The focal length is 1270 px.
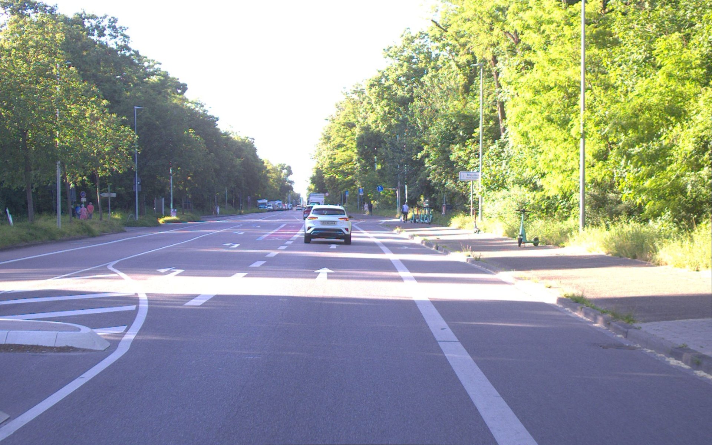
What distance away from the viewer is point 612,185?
4137 cm

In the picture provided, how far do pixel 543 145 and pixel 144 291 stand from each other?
1211 inches

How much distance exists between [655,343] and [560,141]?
3388 cm

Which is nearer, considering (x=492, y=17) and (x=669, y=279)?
(x=669, y=279)

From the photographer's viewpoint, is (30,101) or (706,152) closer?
(706,152)

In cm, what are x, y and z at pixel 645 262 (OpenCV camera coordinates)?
(646, 98, 2809)

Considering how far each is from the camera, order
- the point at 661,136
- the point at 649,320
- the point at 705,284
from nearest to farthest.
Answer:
the point at 649,320
the point at 705,284
the point at 661,136

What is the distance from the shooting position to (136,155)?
249ft

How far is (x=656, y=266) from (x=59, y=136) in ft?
110

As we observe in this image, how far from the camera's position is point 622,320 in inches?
630

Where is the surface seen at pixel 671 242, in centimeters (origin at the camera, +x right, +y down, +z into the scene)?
(721, 55, 2879)

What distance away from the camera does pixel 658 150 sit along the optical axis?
34.6 metres

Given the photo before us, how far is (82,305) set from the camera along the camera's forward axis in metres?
18.4

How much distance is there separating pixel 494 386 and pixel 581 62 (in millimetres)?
38258

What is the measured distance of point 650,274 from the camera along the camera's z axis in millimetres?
24100

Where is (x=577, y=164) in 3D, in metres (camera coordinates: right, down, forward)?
(7.63, -1.80, 43.23)

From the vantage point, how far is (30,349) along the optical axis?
12758 millimetres

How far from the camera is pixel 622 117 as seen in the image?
115 feet

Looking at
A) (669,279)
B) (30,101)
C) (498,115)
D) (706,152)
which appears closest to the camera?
(669,279)

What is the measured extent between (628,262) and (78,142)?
3668 cm

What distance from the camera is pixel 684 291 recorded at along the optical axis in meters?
19.9

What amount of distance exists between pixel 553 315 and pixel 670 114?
13.4m

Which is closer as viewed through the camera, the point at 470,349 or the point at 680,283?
the point at 470,349
